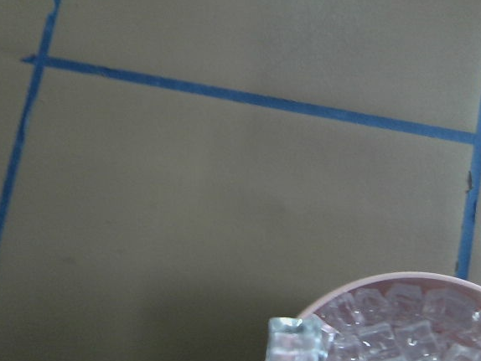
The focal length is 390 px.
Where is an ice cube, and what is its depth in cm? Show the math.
Pixel: (295, 358)
Edge pixels: (266, 352), (325, 352)
Span in pixels = 325 - 266 = 59 px
Real span ≈ 2.5 cm
Distance = focal length * real span / span in pixels = 390 * 2.5 / 59 = 16.5 cm
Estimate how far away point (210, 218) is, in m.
0.342
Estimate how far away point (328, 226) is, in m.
0.336
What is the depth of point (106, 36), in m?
0.363
